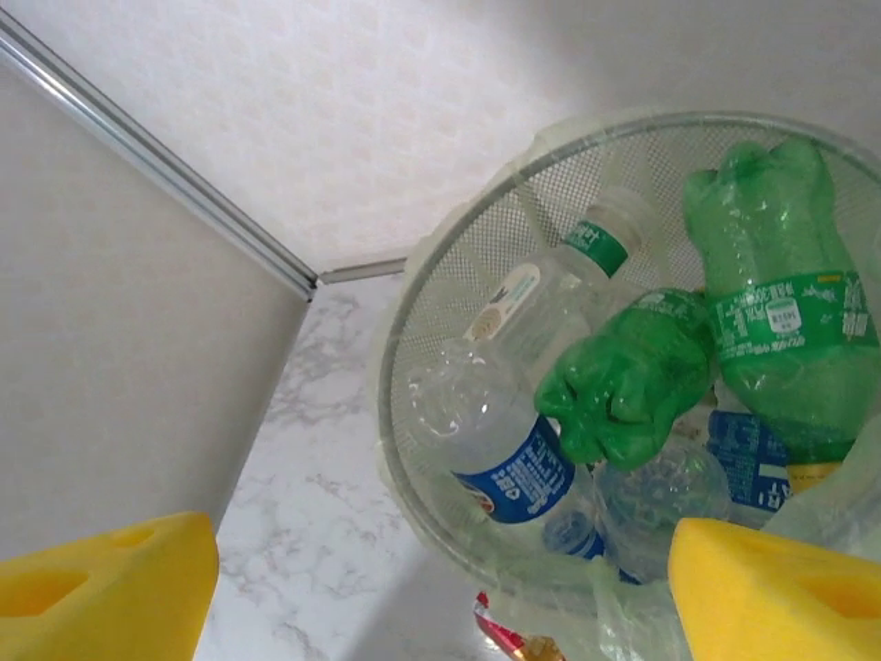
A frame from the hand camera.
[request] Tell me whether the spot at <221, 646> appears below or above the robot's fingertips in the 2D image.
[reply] Below.
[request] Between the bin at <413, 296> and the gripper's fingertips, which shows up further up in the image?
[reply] The bin at <413, 296>.
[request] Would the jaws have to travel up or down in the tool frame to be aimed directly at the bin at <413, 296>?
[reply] Down.
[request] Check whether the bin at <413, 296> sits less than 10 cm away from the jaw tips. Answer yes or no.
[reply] No.
